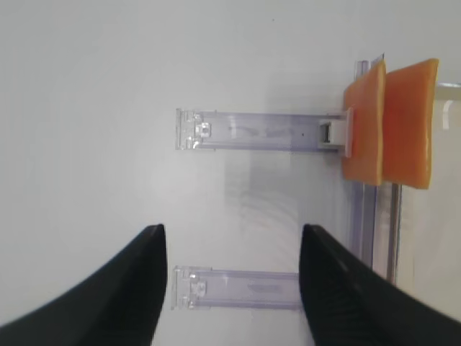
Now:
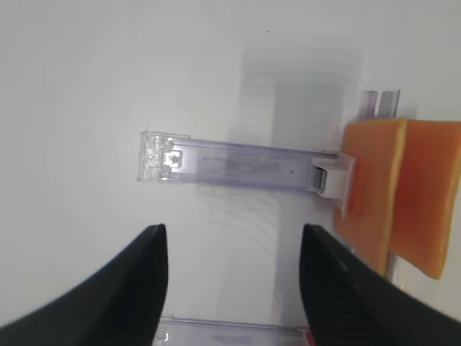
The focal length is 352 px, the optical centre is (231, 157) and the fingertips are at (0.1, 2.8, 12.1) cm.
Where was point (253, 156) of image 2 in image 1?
[270, 123]
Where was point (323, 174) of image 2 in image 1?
[328, 128]
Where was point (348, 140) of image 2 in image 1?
[346, 100]
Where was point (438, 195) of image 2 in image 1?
[418, 122]
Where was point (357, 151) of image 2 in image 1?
[353, 102]
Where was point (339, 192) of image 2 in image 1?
[342, 139]
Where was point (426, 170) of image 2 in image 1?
[407, 106]
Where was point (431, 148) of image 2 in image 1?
[408, 87]
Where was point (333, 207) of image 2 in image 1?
[341, 158]
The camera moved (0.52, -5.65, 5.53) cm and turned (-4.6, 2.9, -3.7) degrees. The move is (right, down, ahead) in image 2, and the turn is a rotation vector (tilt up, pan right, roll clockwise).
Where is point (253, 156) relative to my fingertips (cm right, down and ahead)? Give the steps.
In image 1: (270, 123)
Lens distortion: small
With the camera's turn undone = (270, 123) rotated by (4.6, -2.9, 3.7) degrees = (255, 96)
Parallax in y = 96 - 156 = -60 px
Pixels from centre = 96 - 157 = -61 px
Depth = (focal length * move down - pixels from centre * move ahead) / parallax = (352 * (-5.65) - (-61) * 5.53) / (-60) = (-1988.8 - (-337.33)) / (-60) = -1651.47 / (-60) = 27.5 cm
Right of the camera = (x - centre x) * depth / focal length = (253 - 231) * 27.5 / 352 = 1.7 cm
Down from the camera = (y - centre y) * depth / focal length = (156 - 157) * 27.5 / 352 = -0.1 cm
From the fingertips = (right, down, depth) - fingertips = (1.7, -0.1, 27.5) - (0.1, 2.8, 12.1) = (1.6, -2.9, 15.4) cm
Would closing now pinch that exact spot? no
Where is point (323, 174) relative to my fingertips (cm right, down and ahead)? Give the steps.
In image 1: (328, 128)
Lens distortion: small
With the camera's turn undone = (328, 128) rotated by (4.6, -2.9, 3.7) degrees = (312, 106)
Parallax in y = 106 - 174 = -68 px
Pixels from centre = 106 - 157 = -51 px
Depth = (focal length * move down - pixels from centre * move ahead) / parallax = (352 * (-5.65) - (-51) * 5.53) / (-68) = (-1988.8 - (-282.03)) / (-68) = -1706.77 / (-68) = 25.1 cm
Right of the camera = (x - centre x) * depth / focal length = (323 - 231) * 25.1 / 352 = 6.6 cm
Down from the camera = (y - centre y) * depth / focal length = (174 - 157) * 25.1 / 352 = 1.2 cm
From the fingertips = (right, down, depth) - fingertips = (6.6, 1.2, 25.1) - (0.1, 2.8, 12.1) = (6.5, -1.6, 13.0) cm
Would closing now pinch that exact spot? no
